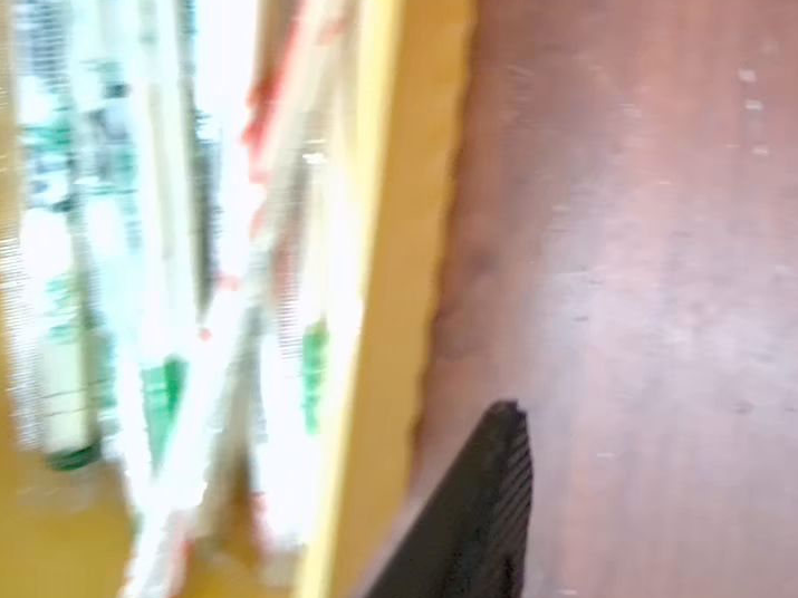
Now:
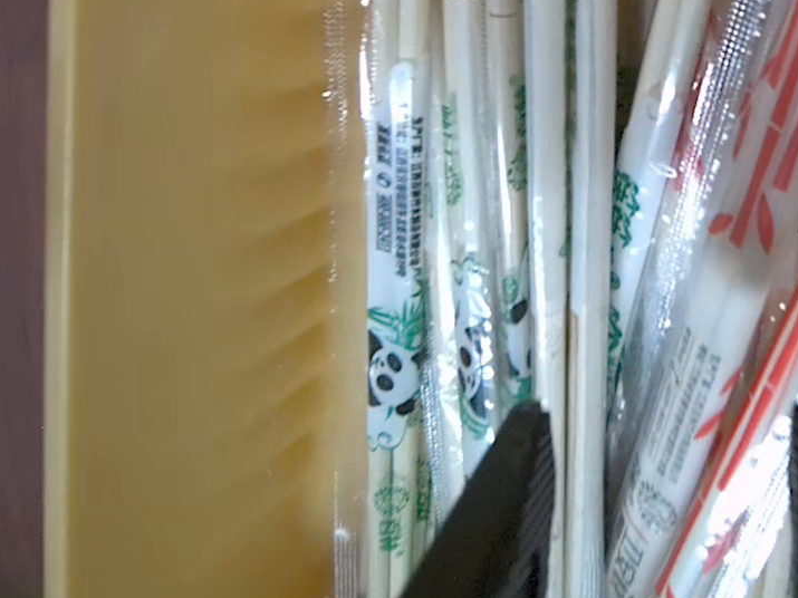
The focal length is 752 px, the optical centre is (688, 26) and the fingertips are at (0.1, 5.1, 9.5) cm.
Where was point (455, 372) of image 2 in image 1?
[91, 153]
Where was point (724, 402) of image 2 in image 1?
[255, 114]
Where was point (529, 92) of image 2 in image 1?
out of view
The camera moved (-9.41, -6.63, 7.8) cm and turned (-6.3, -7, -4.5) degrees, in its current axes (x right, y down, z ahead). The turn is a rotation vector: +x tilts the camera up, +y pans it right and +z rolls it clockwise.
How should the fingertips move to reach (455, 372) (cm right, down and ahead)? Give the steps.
Same point in image 1: (91, 153)
Lens distortion: small
With the camera's turn undone = (91, 153) rotated by (6.3, 7, 4.5) degrees = (228, 23)
Parallax in y = 23 - 372 = -349 px
Pixels from centre = 23 - 26 = -3 px
Depth = (focal length * move down - pixels from centre * move ahead) / parallax = (752 * (-6.63) - (-3) * 7.8) / (-349) = (-4985.76 - (-23.4)) / (-349) = -4962.36 / (-349) = 14.2 cm
Right of the camera ~ -4.4 cm
Down from the camera ~ 6.1 cm
Offset = (right, down, depth) - fingertips = (-4.4, 6.1, 14.2) - (0.1, 5.1, 9.5) = (-4.5, 1.0, 4.7) cm
Between the fingers? no
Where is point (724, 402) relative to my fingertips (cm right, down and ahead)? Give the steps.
Same point in image 1: (255, 114)
Lens distortion: small
With the camera's turn undone = (255, 114) rotated by (6.3, 7, 4.5) degrees = (369, 0)
Parallax in y = 0 - 402 = -402 px
Pixels from centre = 0 - 26 = -26 px
Depth = (focal length * move down - pixels from centre * move ahead) / parallax = (752 * (-6.63) - (-26) * 7.8) / (-402) = (-4985.76 - (-202.8)) / (-402) = -4782.96 / (-402) = 11.9 cm
Right of the camera ~ 0.6 cm
Down from the camera ~ 5.6 cm
Offset = (right, down, depth) - fingertips = (0.6, 5.6, 11.9) - (0.1, 5.1, 9.5) = (0.5, 0.5, 2.4) cm
Between the fingers? no
